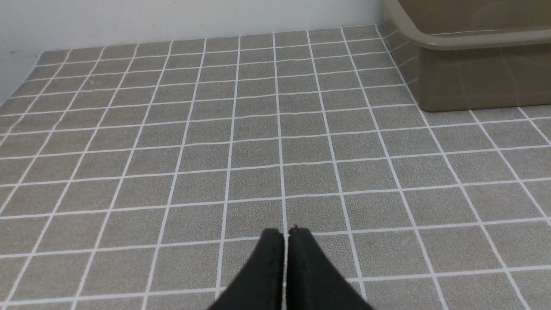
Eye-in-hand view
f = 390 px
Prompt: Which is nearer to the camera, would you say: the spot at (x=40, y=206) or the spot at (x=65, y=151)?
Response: The spot at (x=40, y=206)

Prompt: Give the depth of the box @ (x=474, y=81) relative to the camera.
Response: 35.5 centimeters

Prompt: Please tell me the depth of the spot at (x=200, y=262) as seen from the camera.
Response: 27.2 centimeters

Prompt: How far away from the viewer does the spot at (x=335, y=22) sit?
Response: 55.2 centimeters

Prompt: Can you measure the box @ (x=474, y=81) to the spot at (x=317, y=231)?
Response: 20.6 centimeters

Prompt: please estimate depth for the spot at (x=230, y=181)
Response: 33.1 centimeters

